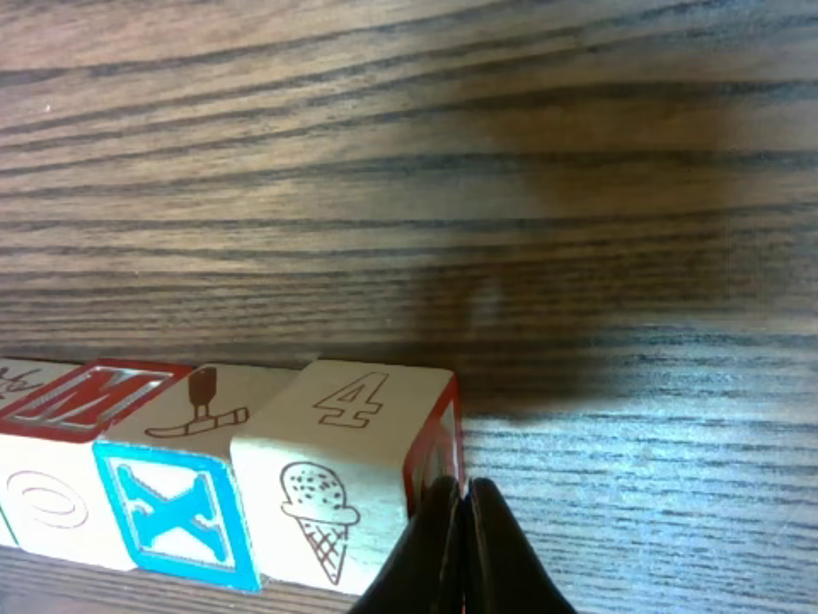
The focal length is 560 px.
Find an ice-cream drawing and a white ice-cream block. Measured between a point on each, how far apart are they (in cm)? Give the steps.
Ice-cream drawing: at (316, 495), depth ≈ 8.8 cm
White ice-cream block: at (350, 442), depth ≈ 8.7 cm
Difference across the image ≈ 1.0 cm
Depth difference = 8.8 - 8.7 = 0.1 cm
Straight-line distance = √(difference across the image² + depth difference²) = √(1.0² + 0.1²) = 1.0 cm
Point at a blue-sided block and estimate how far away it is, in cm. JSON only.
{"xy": [167, 486], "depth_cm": 9.7}
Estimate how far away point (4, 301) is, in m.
0.133
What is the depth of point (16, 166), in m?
0.116
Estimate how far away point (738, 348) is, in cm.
9.2
